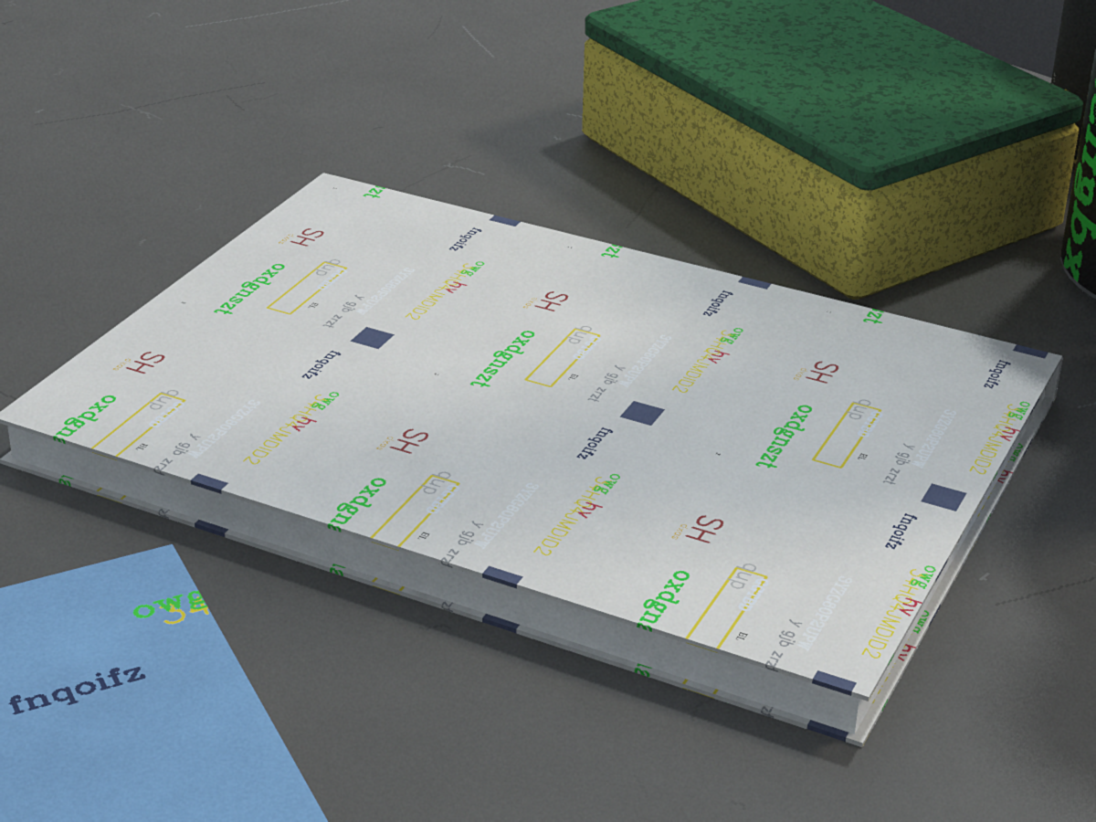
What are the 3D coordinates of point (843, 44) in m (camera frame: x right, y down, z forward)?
(0.075, -0.093, 0.528)

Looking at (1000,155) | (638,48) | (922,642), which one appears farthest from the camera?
(638,48)

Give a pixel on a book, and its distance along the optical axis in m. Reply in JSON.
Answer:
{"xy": [561, 441], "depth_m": 0.415}

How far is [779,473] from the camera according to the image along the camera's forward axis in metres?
0.407

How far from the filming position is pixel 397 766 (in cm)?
35.2

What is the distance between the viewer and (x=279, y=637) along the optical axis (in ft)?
1.246

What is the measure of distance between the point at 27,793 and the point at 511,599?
0.100 meters

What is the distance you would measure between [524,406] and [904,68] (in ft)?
0.507

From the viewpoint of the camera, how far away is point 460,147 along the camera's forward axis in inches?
21.82

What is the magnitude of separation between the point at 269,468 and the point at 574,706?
0.270 ft

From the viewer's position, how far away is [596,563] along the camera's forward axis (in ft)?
1.252

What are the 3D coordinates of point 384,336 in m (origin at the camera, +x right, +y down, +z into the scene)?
(-0.035, -0.016, 0.449)

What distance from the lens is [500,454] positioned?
0.411 m

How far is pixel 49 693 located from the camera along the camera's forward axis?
0.334 meters

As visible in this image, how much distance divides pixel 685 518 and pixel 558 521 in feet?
0.079

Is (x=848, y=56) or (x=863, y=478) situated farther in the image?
(x=848, y=56)

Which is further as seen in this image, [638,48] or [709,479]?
[638,48]

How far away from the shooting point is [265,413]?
0.422 meters
